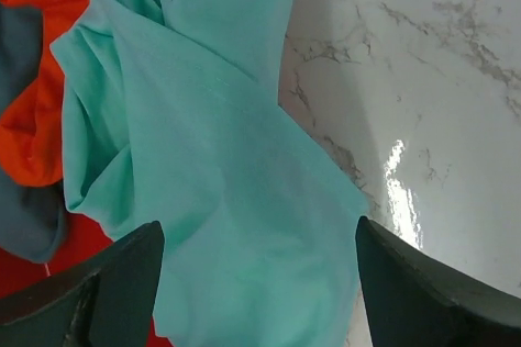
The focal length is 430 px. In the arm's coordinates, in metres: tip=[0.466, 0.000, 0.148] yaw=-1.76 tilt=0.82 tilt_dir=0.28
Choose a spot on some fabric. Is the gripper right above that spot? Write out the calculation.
Fabric: pixel (247, 202)
Where the gripper would land: (319, 194)
Error right in the picture ~ -0.021 m
Error up in the picture ~ 0.001 m
Picture right, in the arm's axes = (cos(yaw), sin(yaw)) = (cos(-1.76), sin(-1.76)) = (-0.188, -0.982)
Picture up, in the arm's axes = (-sin(yaw), cos(yaw)) = (0.982, -0.188)
Move = error right * picture right + error up * picture up = -0.021 * (-0.188, -0.982) + 0.001 * (0.982, -0.188) = (0.005, 0.020) m
Target = tip + move = (0.466, 0.000) + (0.005, 0.020) = (0.471, 0.020) m
Length of the move = sqrt(0.005**2 + 0.020**2) = 0.021 m
Lined up (within 0.02 m)? 0.021 >= 0.02, so no
